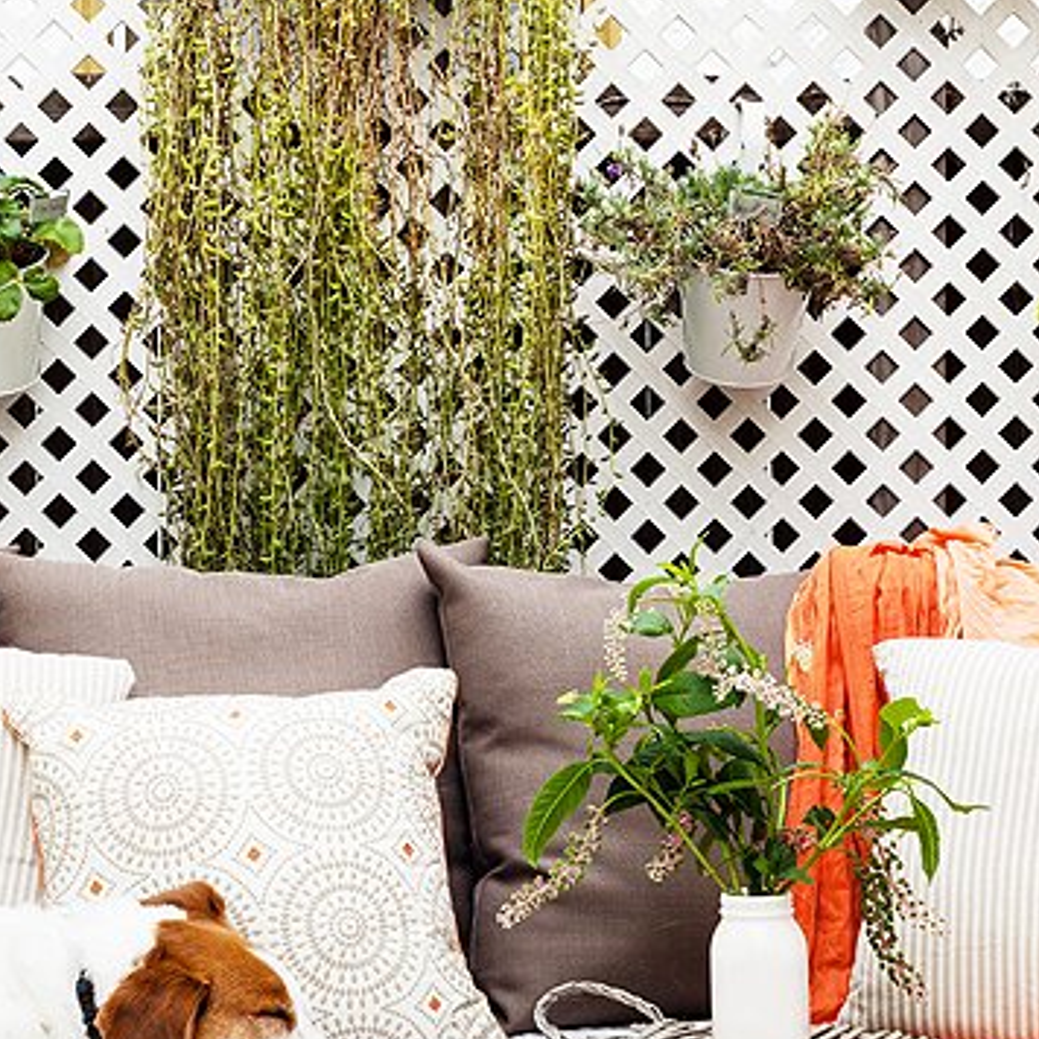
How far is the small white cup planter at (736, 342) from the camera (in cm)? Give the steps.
Edge pixels: (679, 335), (806, 335)
Physical size ≈ 17.3 cm
Size in the image = 806 − 679 = 127 px
Focal length ≈ 2390 px
Depth = focal length × physical size ÷ size in the image = 2390 × 17.3 ÷ 127 = 325.6 cm
